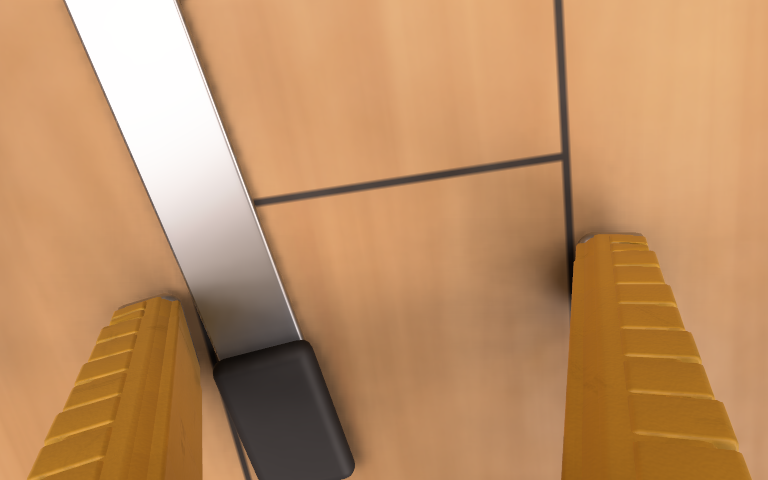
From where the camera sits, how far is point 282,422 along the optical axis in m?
0.17

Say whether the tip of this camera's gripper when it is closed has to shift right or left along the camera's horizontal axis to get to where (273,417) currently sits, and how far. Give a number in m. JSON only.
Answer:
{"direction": "left", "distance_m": 0.035}

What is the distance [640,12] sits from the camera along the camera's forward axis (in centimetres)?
14.2

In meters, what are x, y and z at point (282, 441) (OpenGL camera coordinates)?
(-0.034, -0.067, -0.176)

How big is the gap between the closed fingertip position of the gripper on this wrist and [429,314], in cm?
1.7

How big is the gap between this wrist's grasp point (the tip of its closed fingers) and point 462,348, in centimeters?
3.2

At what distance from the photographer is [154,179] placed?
0.509ft

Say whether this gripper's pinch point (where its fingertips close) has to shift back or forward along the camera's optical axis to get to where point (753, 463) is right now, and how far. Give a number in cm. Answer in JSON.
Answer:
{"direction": "forward", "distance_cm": 2.0}

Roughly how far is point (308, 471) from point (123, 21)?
15.0 cm

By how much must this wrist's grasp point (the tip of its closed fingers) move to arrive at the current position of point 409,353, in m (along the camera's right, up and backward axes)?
(0.010, -0.018, -0.008)

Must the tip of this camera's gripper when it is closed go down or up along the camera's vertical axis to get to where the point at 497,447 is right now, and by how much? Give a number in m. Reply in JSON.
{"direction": "down", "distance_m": 0.053}

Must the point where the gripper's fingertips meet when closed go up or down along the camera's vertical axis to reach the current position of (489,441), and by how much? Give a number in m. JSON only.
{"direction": "down", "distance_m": 0.051}

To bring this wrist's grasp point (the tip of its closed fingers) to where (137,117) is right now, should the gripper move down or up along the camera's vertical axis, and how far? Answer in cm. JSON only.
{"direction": "up", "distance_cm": 5.5}

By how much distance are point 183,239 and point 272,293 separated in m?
0.03

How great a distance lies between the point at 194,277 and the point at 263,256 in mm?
23

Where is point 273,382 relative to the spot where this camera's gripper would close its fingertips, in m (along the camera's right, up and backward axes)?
(-0.034, -0.026, -0.002)

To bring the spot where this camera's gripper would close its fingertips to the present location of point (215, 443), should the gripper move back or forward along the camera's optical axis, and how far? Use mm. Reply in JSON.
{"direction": "forward", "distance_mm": 20}

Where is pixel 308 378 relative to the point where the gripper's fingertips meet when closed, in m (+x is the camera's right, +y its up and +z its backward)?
(-0.023, -0.024, -0.002)

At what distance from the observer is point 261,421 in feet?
0.57

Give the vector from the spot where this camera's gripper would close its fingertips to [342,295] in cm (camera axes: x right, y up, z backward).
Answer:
(-1.2, 0.2, -0.2)
